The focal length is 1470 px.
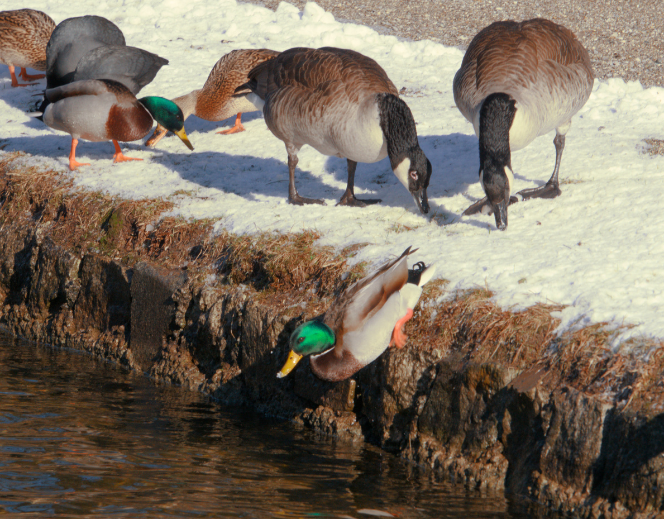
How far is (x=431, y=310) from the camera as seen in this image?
36.5 feet

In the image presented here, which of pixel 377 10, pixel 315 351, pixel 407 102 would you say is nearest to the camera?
pixel 315 351

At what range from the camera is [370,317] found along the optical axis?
10.3 metres

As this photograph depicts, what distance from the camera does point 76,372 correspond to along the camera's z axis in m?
13.5

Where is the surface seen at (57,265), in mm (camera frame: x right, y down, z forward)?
(-2850, 64, 15278)

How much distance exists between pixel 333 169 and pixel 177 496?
10.6m

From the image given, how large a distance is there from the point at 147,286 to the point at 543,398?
18.3ft

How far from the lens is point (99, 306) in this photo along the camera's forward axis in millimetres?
14911

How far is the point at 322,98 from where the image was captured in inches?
579

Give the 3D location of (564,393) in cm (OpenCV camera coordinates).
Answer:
(145, 83, 921)

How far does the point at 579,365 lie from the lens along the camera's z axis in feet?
30.8

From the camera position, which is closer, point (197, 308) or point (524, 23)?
point (197, 308)

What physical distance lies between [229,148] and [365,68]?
5.65 metres

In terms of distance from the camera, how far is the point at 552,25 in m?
16.2

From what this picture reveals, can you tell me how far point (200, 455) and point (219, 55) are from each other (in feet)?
57.9

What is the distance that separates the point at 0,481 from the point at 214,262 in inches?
207

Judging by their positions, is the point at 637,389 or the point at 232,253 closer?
the point at 637,389

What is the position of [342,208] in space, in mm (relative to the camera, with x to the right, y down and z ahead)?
(103, -522, 15151)

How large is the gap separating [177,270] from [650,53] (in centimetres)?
1926

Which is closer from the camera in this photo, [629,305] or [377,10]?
[629,305]

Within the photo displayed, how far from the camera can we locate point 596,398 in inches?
352

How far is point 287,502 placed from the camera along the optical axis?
8.84 metres

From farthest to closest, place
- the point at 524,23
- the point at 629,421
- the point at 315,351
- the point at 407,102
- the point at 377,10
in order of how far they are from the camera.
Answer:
the point at 377,10
the point at 407,102
the point at 524,23
the point at 315,351
the point at 629,421
